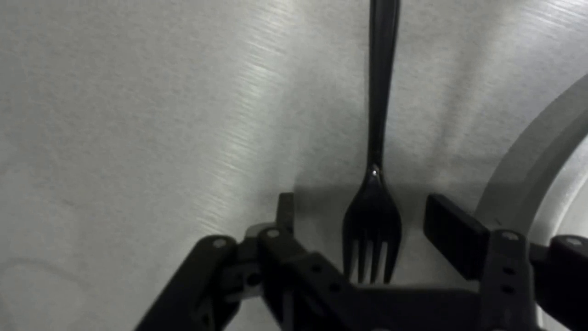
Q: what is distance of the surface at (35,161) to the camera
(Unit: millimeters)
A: 198 millimeters.
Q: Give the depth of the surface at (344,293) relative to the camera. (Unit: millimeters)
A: 85 millimeters.
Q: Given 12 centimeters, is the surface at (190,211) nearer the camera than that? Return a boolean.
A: False
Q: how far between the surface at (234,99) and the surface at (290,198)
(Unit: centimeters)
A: 5.7 centimeters.
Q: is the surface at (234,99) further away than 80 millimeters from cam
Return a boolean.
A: True
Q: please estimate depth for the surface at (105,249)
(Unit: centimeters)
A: 20.6 centimeters.
